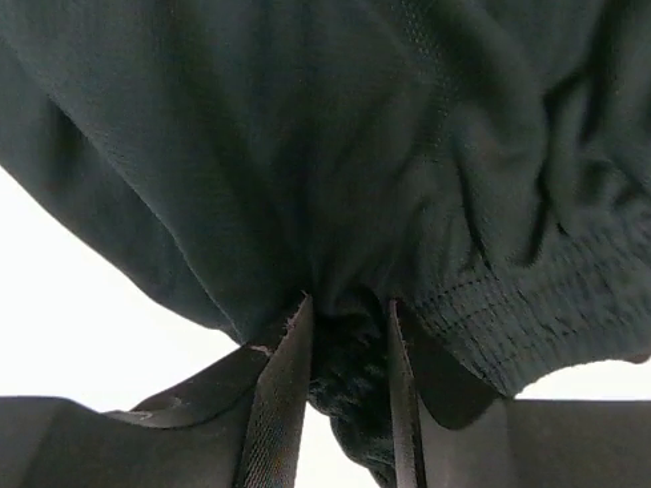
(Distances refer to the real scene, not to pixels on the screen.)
What distance separates the spot at (161, 104) from the spot at (60, 7)?

2.6 cm

How far does the camera sit from the spot at (60, 7)?

11.0 cm

So how far away from us is the spot at (450, 188) in this picture?

14.6 cm

Find the distance between the spot at (601, 374) and the spot at (455, 33).

19.0 cm

From this vantage point, how far off is the spot at (455, 33)?

12.8 cm

